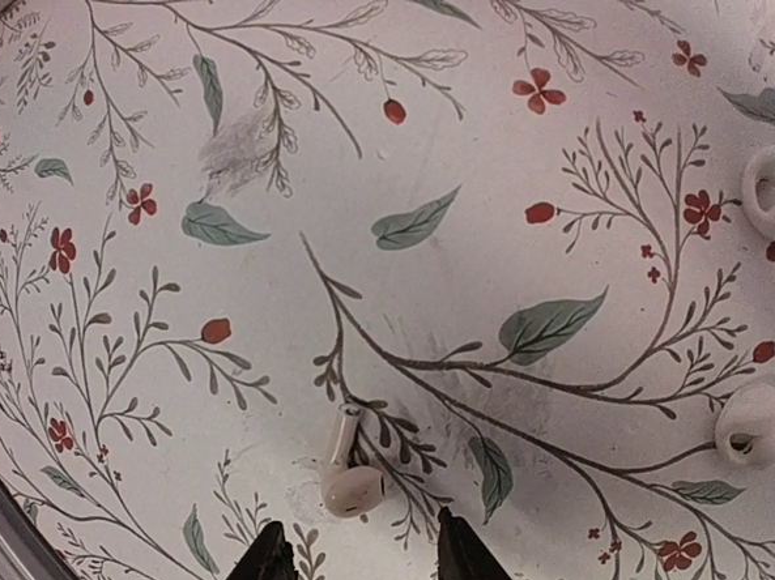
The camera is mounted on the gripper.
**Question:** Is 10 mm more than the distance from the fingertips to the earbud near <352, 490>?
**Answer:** no

